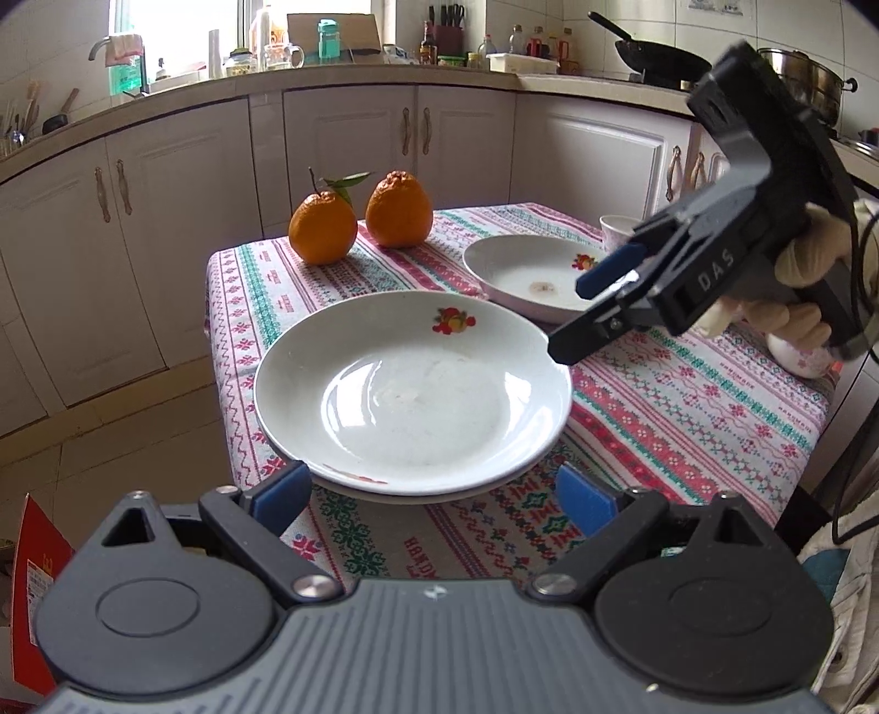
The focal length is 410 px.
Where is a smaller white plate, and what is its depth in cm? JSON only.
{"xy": [537, 275], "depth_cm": 42.9}
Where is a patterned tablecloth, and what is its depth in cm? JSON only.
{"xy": [687, 396], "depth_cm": 27.1}
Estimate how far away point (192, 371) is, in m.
1.052
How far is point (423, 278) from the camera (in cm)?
41.2
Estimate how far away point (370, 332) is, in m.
0.284
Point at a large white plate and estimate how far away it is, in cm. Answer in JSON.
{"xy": [412, 396], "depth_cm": 25.0}
